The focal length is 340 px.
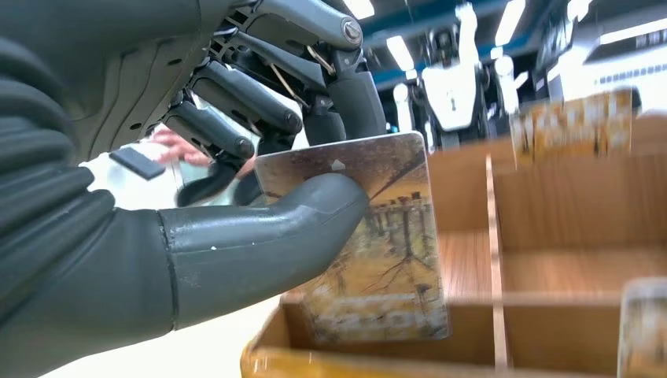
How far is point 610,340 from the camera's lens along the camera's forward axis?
0.11m

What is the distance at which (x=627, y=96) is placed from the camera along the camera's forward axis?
16.1 centimetres

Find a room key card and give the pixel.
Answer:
(370, 252)

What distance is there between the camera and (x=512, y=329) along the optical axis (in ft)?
0.38

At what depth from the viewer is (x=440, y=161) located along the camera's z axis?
23.1 cm
